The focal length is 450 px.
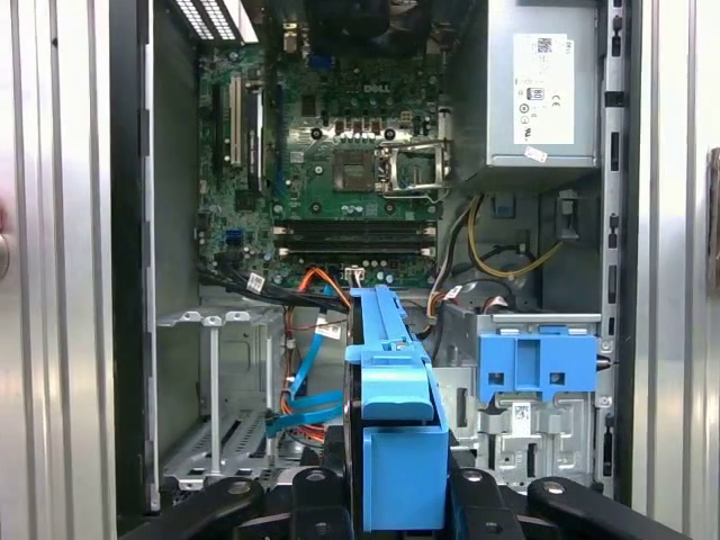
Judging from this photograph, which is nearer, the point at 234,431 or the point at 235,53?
the point at 234,431

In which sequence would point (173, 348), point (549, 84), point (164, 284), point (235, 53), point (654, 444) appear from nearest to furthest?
1. point (549, 84)
2. point (164, 284)
3. point (173, 348)
4. point (235, 53)
5. point (654, 444)

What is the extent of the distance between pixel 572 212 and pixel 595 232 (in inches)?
0.85

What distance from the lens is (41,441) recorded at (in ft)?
1.568

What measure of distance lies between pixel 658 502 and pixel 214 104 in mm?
637

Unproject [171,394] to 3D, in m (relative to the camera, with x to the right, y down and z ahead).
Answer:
(-0.162, 0.104, 0.388)

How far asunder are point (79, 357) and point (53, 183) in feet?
0.616

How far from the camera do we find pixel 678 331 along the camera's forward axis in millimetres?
480

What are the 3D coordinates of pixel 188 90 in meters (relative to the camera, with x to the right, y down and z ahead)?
(-0.163, -0.178, 0.427)

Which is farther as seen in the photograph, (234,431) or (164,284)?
(234,431)

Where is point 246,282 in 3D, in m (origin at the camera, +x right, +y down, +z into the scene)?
(-0.096, 0.007, 0.390)

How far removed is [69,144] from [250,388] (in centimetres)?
32.4

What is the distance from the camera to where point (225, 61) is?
1.481 ft

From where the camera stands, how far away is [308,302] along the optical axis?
0.399 meters

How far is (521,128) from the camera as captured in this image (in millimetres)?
314

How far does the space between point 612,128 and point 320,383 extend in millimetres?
352

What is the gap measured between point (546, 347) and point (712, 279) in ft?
1.000

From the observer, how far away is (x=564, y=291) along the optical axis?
39.0cm

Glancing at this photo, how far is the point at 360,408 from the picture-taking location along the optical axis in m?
0.112

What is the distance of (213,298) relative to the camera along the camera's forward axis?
1.535ft

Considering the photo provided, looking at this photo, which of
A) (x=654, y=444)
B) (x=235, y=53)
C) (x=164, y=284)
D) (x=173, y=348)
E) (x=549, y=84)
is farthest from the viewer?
(x=654, y=444)

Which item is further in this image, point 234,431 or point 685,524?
point 685,524

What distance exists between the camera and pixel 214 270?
440 millimetres
